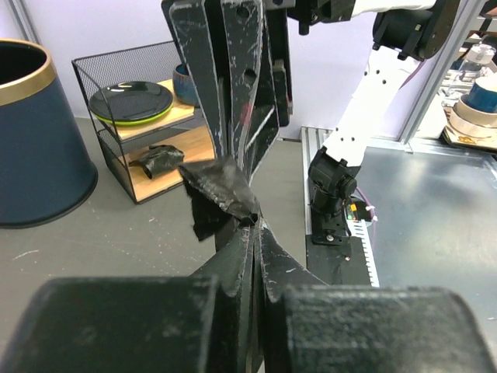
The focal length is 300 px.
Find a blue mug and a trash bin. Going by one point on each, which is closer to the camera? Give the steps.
Blue mug: at (482, 97), depth ~ 80.8 cm
Trash bin: at (49, 175), depth ~ 54.4 cm
Depths: 54.4 < 80.8
Answer: trash bin
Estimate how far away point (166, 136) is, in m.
0.801
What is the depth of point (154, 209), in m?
0.629
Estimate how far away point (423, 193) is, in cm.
72.3
